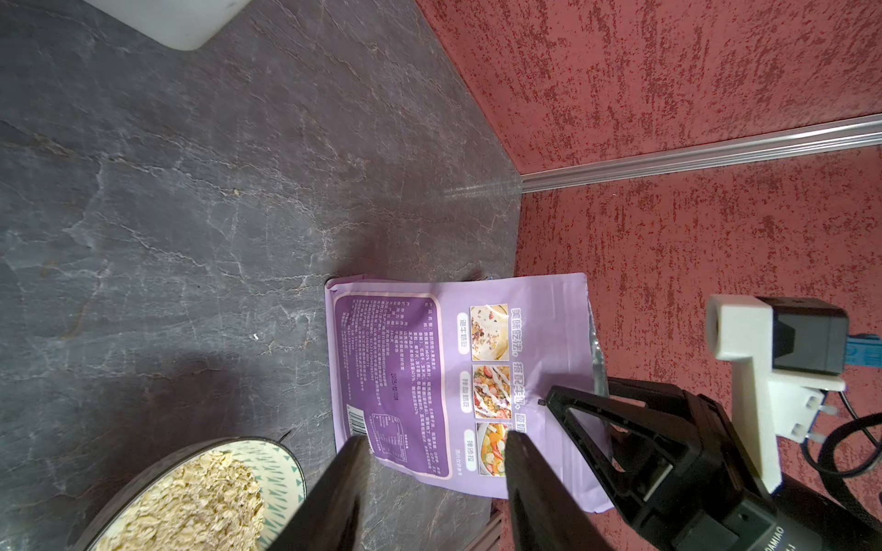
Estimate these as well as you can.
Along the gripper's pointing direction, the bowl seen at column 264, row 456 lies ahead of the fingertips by 2.6 inches.
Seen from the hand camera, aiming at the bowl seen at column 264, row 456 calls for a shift down.
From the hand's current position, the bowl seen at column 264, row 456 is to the left.
